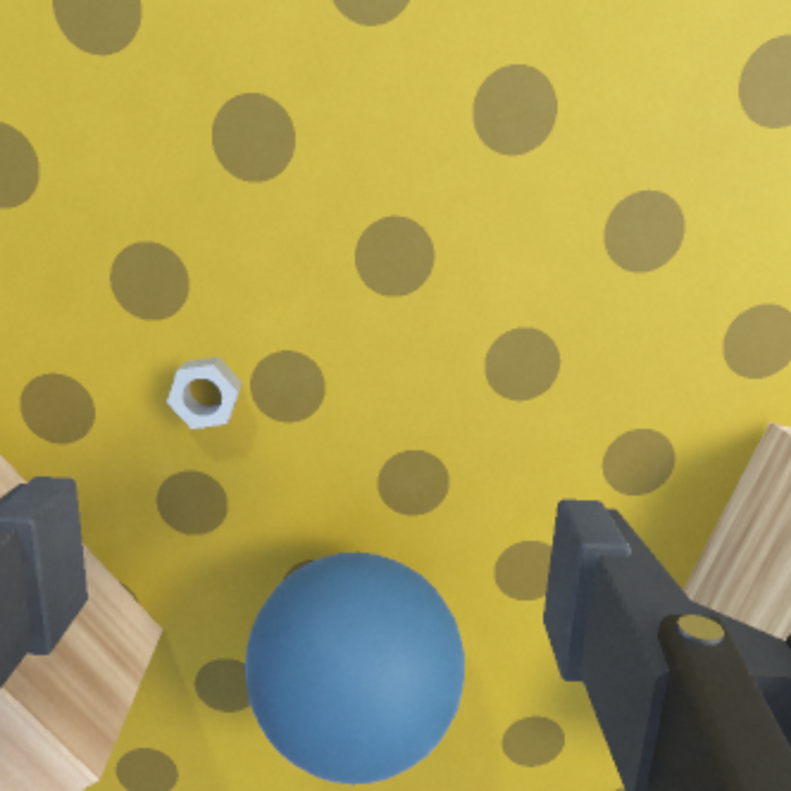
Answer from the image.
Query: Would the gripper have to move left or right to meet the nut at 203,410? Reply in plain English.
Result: To bring the tool in line with the nut at 203,410, nudge it left.
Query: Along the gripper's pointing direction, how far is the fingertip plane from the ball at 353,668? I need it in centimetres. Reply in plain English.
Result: Measured along the approach axis, the fingertips are short of the ball at 353,668 by 3.5 centimetres.
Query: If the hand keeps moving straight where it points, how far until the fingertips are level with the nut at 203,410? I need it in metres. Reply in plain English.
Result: Along the gripper's pointing direction, the nut at 203,410 lies ahead of the fingertips by 0.080 metres.
